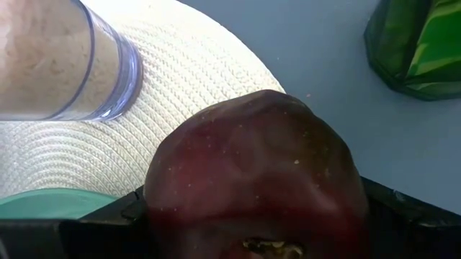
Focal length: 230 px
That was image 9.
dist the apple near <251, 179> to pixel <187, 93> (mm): 99
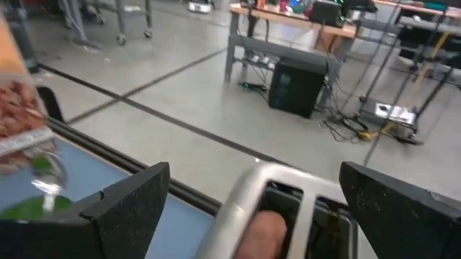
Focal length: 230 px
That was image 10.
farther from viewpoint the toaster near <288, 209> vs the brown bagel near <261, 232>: toaster
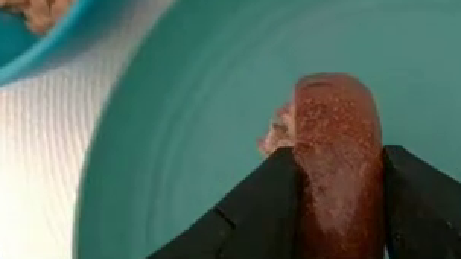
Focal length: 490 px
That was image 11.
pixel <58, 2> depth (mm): 253
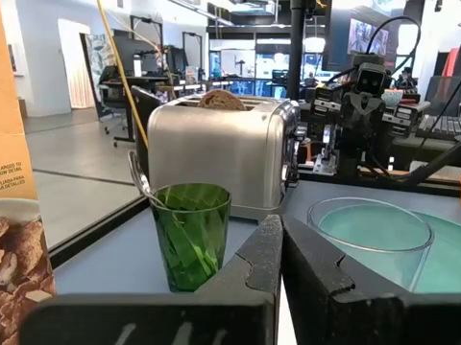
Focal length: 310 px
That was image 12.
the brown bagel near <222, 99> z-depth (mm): 544
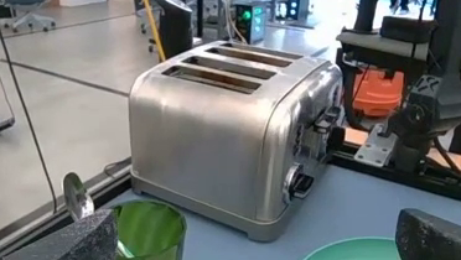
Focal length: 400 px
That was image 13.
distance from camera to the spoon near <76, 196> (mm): 354
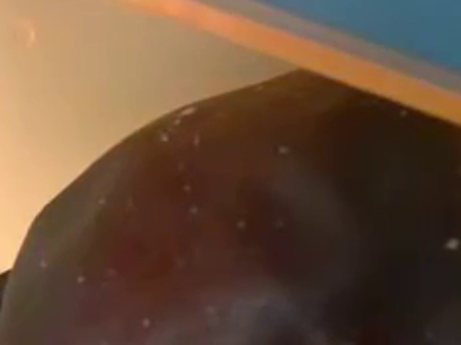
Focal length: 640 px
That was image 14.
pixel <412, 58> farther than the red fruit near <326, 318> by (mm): 55
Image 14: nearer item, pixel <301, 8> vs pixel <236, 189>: pixel <236, 189>
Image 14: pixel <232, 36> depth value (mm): 121
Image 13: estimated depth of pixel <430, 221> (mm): 93
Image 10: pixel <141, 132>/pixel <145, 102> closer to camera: pixel <141, 132>
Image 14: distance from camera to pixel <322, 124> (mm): 77
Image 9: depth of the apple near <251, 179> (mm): 57
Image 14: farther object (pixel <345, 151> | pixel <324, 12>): pixel <324, 12>
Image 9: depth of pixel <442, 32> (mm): 79
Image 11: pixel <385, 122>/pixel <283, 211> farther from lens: pixel <385, 122>
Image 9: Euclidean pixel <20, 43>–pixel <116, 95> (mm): 56
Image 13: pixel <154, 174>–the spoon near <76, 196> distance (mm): 245
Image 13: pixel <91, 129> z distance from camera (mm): 3009
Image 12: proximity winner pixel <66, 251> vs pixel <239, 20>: pixel <66, 251>
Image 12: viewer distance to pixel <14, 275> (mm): 202
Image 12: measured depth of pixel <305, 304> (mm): 78
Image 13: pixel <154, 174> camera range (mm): 598
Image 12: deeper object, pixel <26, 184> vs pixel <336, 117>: pixel <336, 117>
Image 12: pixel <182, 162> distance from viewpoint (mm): 557
